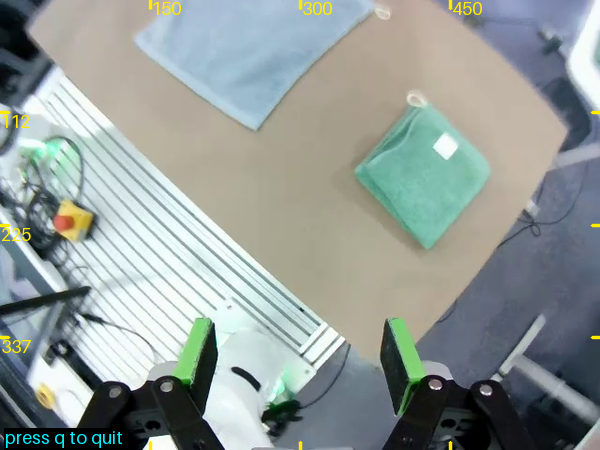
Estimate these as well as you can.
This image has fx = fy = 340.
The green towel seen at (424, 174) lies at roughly 50.2 cm from the camera.
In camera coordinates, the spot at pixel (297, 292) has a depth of 54.1 cm.
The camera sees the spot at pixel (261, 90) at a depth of 54.1 cm.
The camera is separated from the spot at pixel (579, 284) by 135.8 cm.
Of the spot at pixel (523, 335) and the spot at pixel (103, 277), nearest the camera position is the spot at pixel (103, 277).
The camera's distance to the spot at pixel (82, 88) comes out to 56.0 cm.
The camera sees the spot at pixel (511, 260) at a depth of 138.3 cm.
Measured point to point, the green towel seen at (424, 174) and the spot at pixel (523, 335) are 140.0 cm apart.
